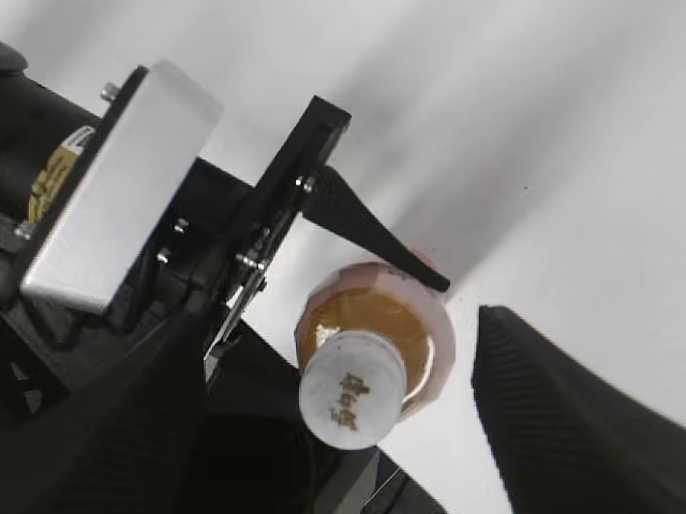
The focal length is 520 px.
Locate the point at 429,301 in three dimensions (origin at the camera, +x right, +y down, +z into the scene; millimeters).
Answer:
(32, 25, 203)

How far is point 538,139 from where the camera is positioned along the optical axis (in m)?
0.349

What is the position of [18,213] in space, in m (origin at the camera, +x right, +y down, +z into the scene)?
(-0.127, -0.009, 0.205)

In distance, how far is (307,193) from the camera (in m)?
0.213

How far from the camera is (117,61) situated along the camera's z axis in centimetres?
40.9

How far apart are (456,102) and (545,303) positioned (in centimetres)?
14.8

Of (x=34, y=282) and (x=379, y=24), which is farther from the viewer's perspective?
(x=379, y=24)

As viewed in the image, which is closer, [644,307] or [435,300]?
[435,300]

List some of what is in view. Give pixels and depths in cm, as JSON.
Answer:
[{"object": "cap", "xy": [353, 389], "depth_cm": 14.6}]

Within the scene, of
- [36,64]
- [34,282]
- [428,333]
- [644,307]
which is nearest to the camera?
[34,282]

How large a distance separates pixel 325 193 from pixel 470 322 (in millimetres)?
193

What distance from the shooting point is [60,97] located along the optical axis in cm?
22.6

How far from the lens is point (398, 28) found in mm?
365

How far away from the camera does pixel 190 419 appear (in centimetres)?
11.0

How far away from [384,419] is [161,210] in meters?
0.083

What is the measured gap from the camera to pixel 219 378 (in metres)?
0.205

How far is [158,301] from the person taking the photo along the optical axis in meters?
0.200

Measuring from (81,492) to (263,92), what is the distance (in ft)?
1.149
